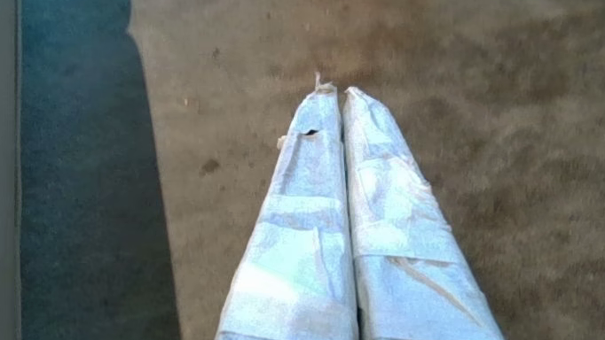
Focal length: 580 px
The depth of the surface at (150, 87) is 83.1 cm.
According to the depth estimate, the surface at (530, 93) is 83.8 cm from the camera.
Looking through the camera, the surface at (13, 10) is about 67.5 cm away.
